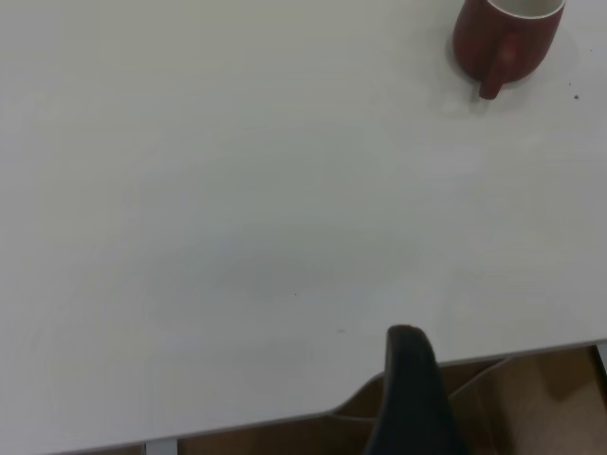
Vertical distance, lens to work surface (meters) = 0.455
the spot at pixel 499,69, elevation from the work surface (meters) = 0.048
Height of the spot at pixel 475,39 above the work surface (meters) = 0.049
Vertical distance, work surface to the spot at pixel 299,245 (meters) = 0.000
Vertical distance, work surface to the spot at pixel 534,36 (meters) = 0.072
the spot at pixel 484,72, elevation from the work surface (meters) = 0.021
